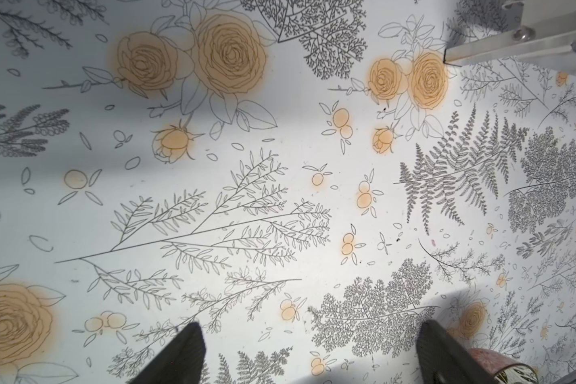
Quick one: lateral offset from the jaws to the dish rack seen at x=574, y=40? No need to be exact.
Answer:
It's 14 cm right.
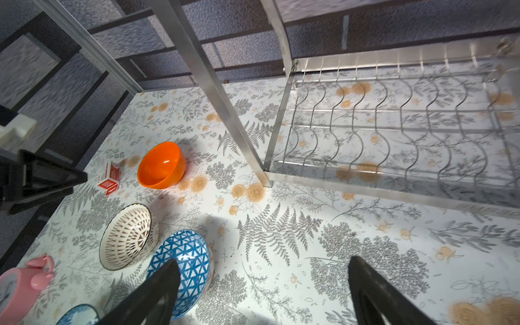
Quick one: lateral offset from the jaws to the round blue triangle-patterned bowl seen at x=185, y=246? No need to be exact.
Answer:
It's 15 cm left.
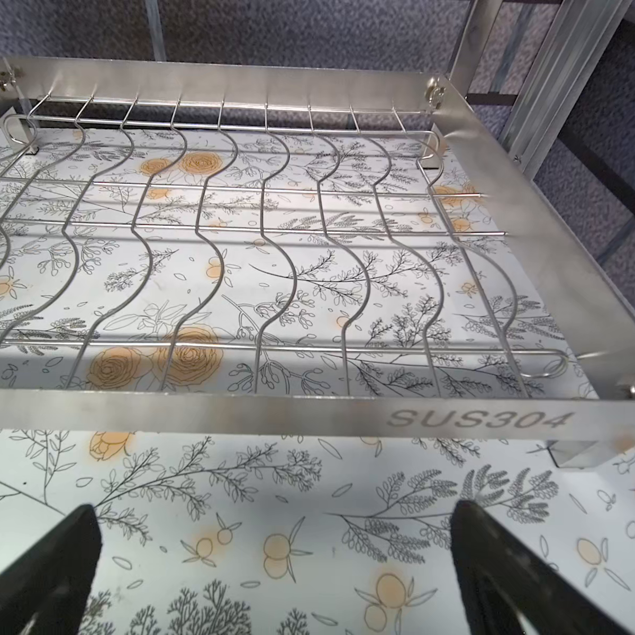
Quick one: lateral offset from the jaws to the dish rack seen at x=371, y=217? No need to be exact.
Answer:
It's 8 cm right.
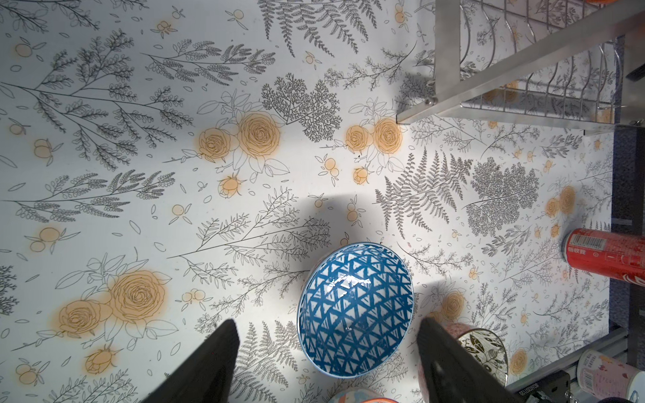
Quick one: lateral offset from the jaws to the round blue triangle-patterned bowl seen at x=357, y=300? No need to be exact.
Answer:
It's 4 cm right.
